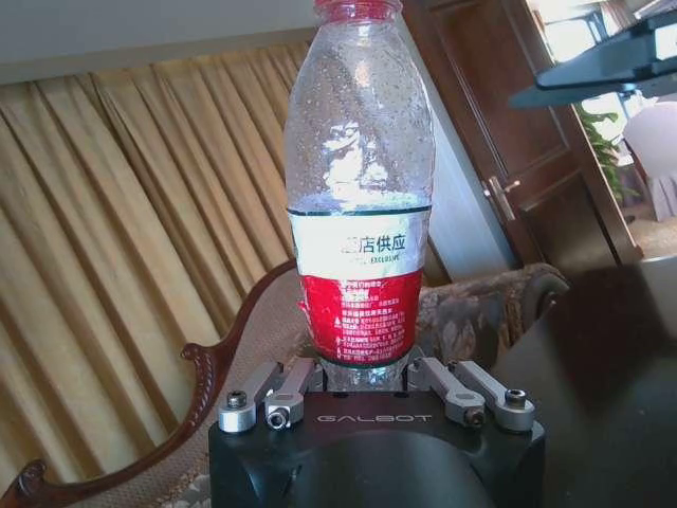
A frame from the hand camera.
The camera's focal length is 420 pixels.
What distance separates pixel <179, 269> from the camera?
Somewhere near 2.05 meters.
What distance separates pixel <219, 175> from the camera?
Somewhere near 2.36 meters.
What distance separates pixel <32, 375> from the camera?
Somewhere near 1.72 meters.
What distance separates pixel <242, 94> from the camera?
Somewhere near 2.54 meters.
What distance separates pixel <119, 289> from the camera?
Somewhere near 1.94 meters.
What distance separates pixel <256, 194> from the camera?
Somewhere near 2.46 meters.
